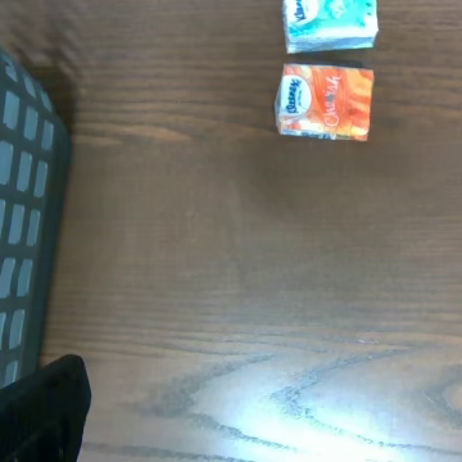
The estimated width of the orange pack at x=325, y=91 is 7.2 cm.
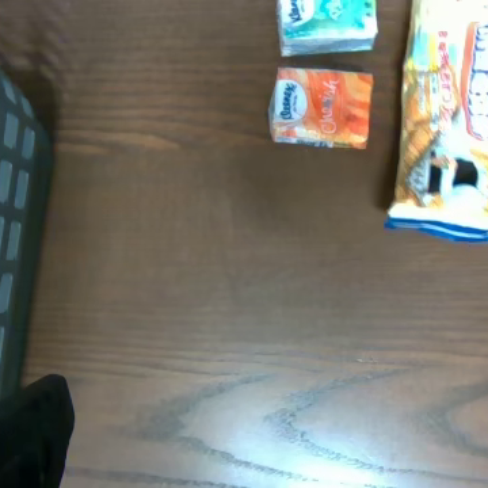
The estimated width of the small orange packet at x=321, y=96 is 7.3 cm.
